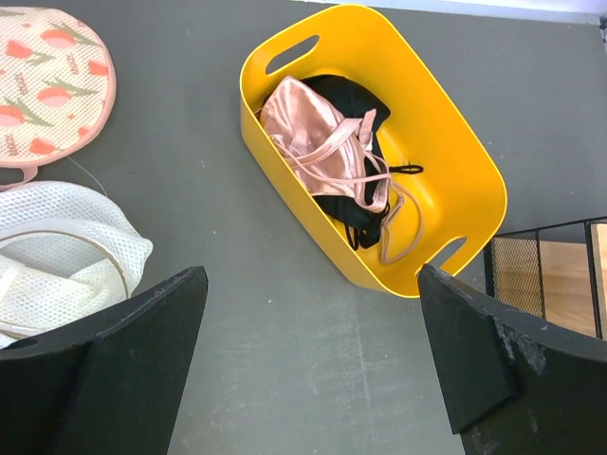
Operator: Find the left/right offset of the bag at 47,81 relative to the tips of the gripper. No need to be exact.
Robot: Looks like 28 cm left.
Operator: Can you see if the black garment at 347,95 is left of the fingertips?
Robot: No.
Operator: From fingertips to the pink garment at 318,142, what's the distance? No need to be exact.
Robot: approx 30 cm
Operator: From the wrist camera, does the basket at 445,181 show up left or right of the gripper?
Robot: Right, judging by the image.
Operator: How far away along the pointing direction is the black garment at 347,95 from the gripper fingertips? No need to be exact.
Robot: 34 cm along the approach axis.
